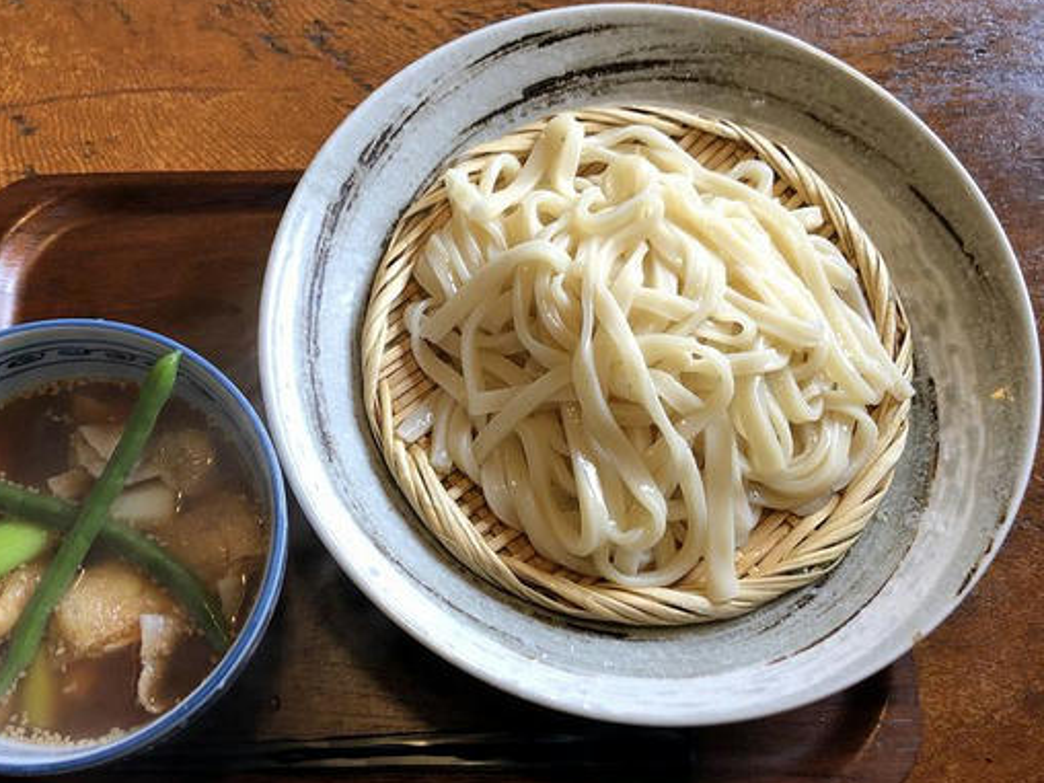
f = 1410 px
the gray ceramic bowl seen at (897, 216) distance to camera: 52.9 centimeters
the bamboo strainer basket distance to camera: 49.2 centimeters
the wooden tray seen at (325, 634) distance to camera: 47.7 centimeters
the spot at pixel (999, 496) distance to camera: 47.4 centimeters
